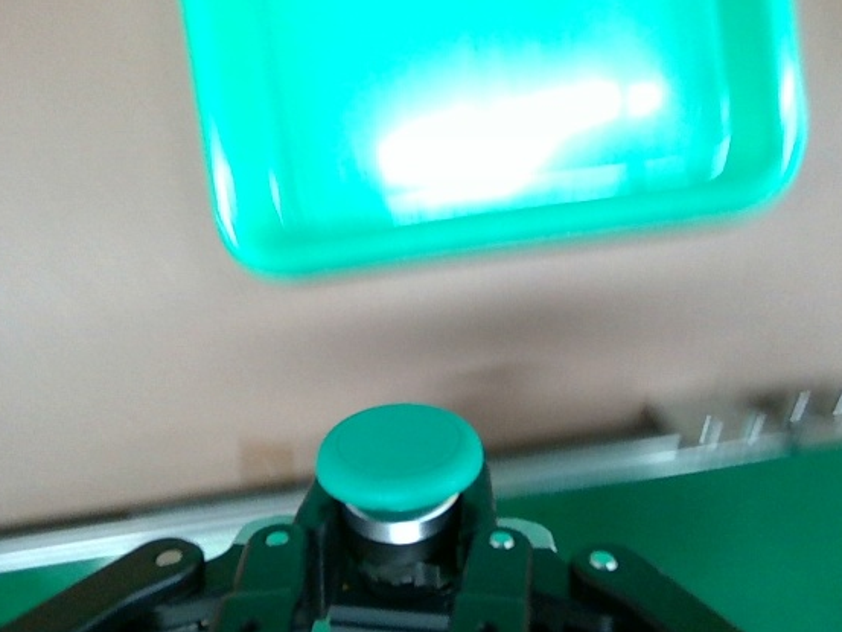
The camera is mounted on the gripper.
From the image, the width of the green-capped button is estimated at 0.038 m.
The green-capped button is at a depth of 0.134 m.
